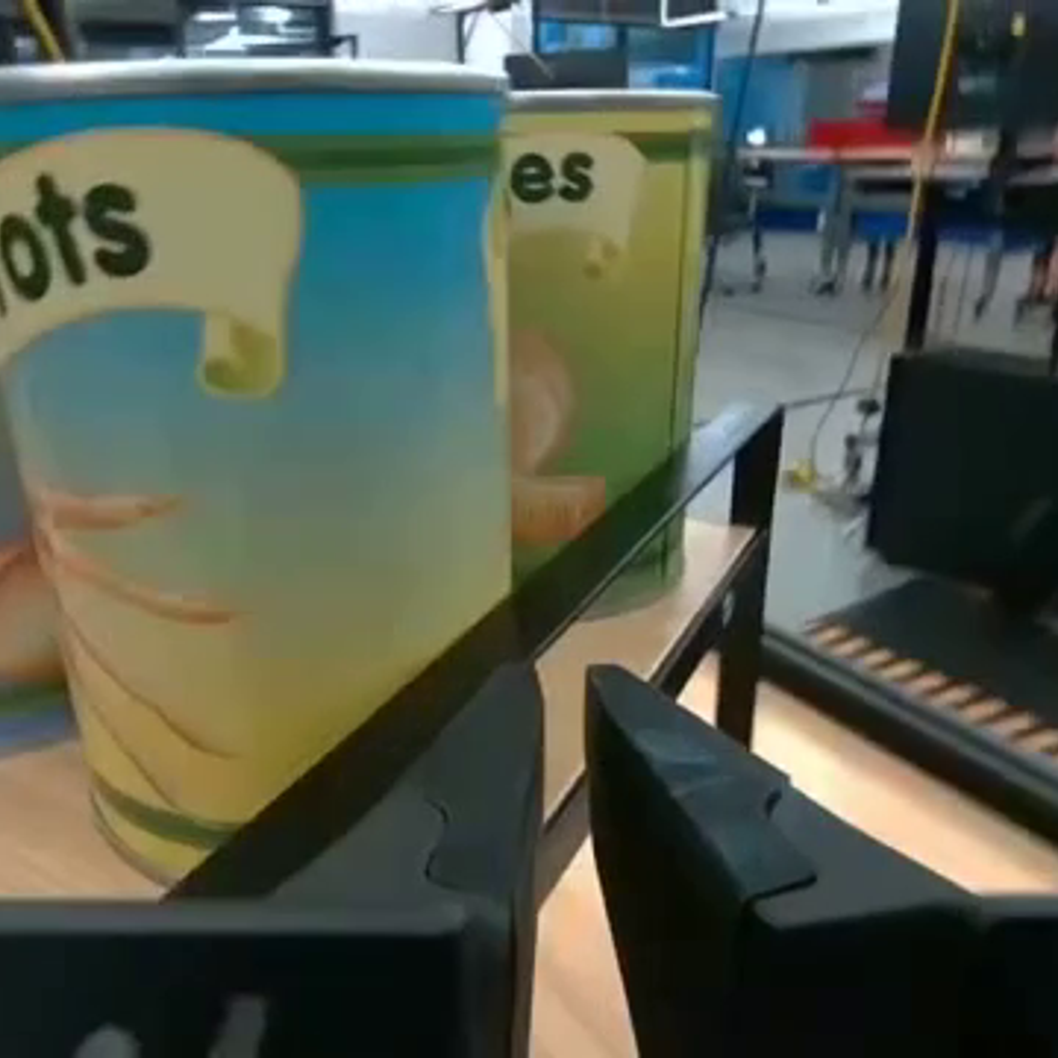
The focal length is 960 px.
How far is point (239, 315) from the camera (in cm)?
11.0
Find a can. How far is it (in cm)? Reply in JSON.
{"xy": [236, 251], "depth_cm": 10.8}
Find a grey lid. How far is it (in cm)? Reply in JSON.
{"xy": [380, 77], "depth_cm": 10.7}
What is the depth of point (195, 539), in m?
0.118
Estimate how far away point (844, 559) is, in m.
2.804
